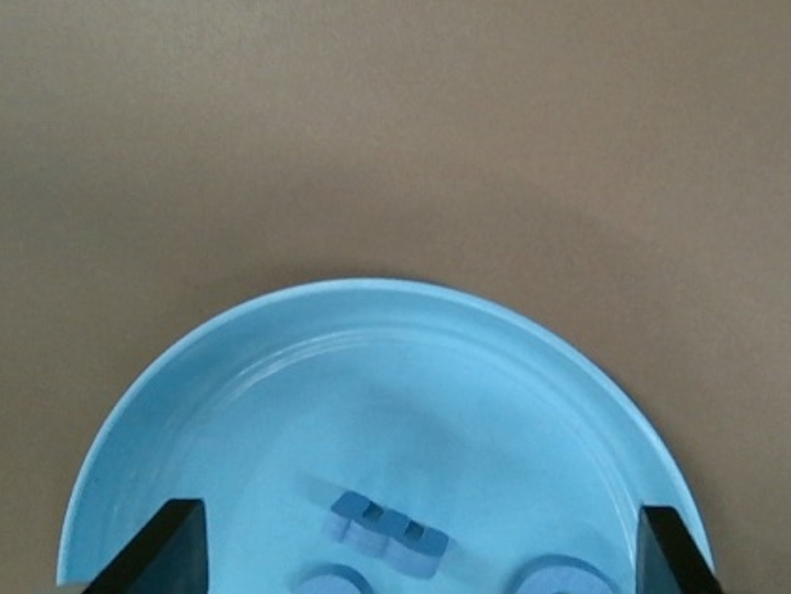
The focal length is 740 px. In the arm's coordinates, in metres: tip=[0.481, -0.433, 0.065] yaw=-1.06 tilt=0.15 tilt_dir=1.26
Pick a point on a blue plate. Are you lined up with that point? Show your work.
Blue plate: at (419, 398)
Going straight down, the gripper lands at: (459, 465)
Error right in the picture ≈ -0.012 m
Error up in the picture ≈ 0.022 m
Picture right, in the arm's axes = (cos(yaw), sin(yaw)) = (cos(-1.06), sin(-1.06)) = (0.489, -0.872)
Picture up, in the arm's axes = (-sin(yaw), cos(yaw)) = (0.872, 0.489)
Move = error right × picture right + error up × picture up = -0.012 × (0.489, -0.872) + 0.022 × (0.872, 0.489) = (0.013, 0.021) m
Target = tip + move = (0.481, -0.433) + (0.013, 0.021) = (0.494, -0.412) m
Length of the move = √(0.013² + 0.021²) = 0.025 m
Lined up (within 0.02 m)? 0.025 ≥ 0.02, so no
